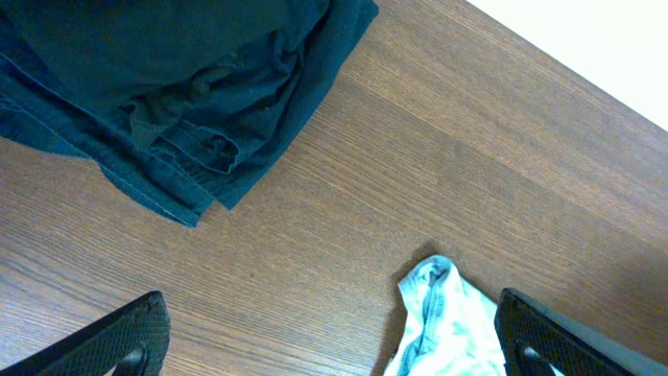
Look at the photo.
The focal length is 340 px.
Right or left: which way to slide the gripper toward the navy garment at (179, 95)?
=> left
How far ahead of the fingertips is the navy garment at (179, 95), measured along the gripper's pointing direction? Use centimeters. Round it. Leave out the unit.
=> 18
